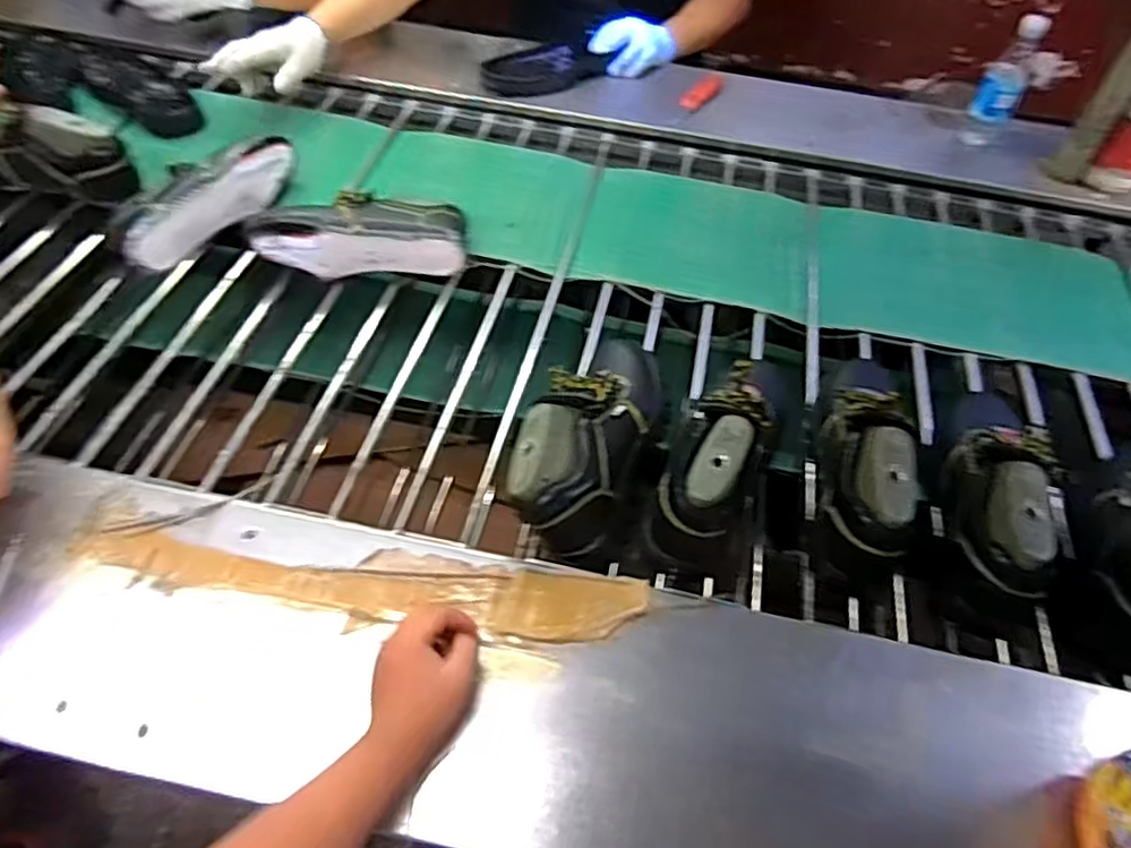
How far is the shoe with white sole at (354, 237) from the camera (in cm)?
97.6
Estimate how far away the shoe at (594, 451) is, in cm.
78.9
